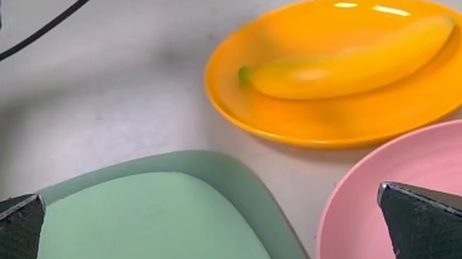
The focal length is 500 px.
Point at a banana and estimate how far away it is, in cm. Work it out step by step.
Location: (398, 54)
Endpoints: (260, 91), (447, 40)
Apparent size = sqrt((447 - 260)^2 + (91 - 40)^2) = 194 px
Physical size: about 13.2 cm
Depth = focal length * physical size / apparent size = 500 * 13.2 / 194 = 34.0 cm
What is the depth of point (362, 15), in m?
0.40
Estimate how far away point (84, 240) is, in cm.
31.0
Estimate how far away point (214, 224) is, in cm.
29.4
